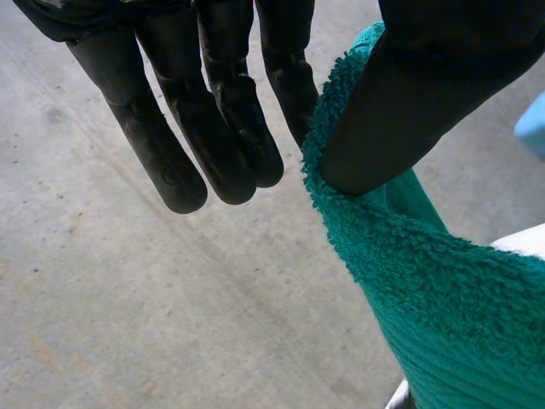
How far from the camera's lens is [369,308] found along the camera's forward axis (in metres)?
0.832

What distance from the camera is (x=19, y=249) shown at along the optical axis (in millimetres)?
694

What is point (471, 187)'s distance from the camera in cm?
106.6

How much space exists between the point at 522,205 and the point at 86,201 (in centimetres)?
129.0

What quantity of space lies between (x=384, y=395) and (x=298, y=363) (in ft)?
0.711

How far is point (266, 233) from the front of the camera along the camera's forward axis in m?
0.841

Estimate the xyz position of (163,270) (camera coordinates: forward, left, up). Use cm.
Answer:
(74.9, 24.7, -14.2)

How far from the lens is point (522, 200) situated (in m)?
1.097

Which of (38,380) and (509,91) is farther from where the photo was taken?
(509,91)

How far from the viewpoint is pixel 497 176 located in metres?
1.112

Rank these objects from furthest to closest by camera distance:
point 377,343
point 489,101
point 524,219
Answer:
point 489,101
point 524,219
point 377,343

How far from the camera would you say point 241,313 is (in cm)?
75.6

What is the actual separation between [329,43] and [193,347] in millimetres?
1032

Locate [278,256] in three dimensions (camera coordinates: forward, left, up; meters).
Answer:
(0.827, -0.014, -0.120)

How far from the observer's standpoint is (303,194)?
2.976 ft

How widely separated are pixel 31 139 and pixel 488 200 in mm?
1298

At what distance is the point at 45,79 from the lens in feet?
2.755

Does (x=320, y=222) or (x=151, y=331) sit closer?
(x=151, y=331)

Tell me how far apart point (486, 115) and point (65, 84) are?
4.472ft

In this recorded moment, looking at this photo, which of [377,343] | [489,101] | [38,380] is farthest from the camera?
[489,101]

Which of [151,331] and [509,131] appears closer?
[151,331]

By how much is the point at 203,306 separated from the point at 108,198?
1.097ft

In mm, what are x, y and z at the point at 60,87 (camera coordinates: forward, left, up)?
(843, 540, 306)
